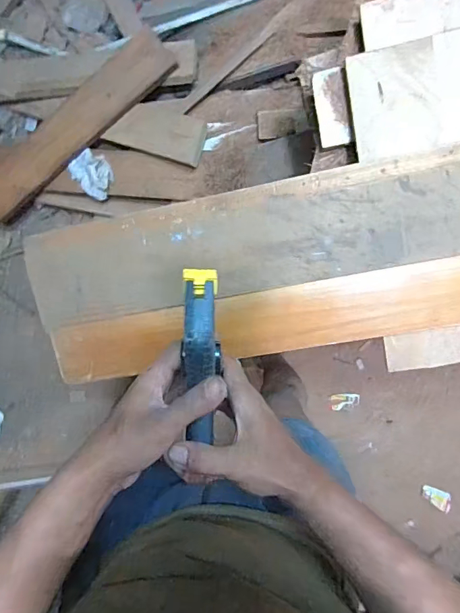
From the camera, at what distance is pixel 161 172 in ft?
3.700

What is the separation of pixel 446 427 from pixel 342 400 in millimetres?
325

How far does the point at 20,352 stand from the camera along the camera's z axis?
1484 millimetres

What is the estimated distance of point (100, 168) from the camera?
45.26 inches

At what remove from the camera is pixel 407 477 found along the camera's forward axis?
142.3 centimetres

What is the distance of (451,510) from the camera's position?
4.712ft

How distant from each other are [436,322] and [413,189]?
18.8 cm

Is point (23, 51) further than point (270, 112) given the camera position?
Yes

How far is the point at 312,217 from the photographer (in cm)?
60.8

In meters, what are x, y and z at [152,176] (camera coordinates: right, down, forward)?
(-0.197, -0.333, 1.135)

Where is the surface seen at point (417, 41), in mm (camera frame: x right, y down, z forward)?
(244, -344, 577)

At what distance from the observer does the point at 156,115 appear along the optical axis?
108.7cm

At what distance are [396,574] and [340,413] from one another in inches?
41.83

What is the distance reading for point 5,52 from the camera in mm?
1206

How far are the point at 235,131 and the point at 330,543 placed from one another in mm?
999

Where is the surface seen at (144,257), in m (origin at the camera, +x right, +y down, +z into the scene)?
(-0.128, -0.073, 0.660)

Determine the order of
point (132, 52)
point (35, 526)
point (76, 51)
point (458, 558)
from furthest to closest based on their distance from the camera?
point (458, 558) → point (76, 51) → point (132, 52) → point (35, 526)

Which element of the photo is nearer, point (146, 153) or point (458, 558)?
point (146, 153)

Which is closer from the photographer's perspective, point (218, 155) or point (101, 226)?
point (101, 226)

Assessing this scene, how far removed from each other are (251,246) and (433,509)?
1.272m

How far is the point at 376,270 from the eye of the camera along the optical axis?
623mm

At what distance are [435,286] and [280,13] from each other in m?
0.752

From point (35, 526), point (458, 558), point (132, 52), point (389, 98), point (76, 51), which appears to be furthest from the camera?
point (458, 558)
